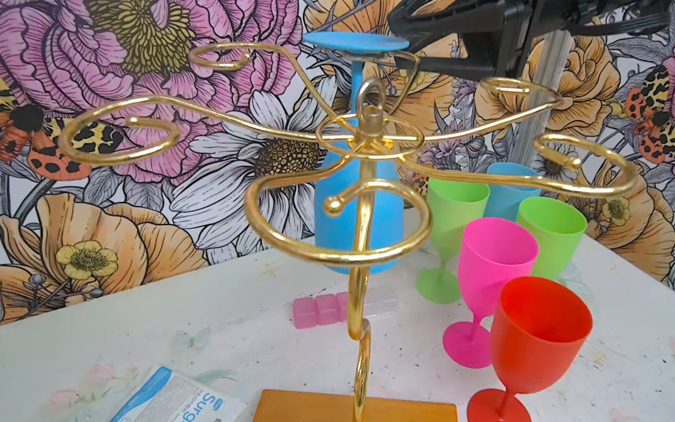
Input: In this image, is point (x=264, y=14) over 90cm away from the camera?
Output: no
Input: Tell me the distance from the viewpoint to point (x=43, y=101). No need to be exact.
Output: Approximately 49cm.
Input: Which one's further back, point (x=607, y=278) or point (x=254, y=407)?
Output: Point (x=607, y=278) lies farther out.
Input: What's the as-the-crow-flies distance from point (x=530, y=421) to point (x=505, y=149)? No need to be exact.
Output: About 63cm.
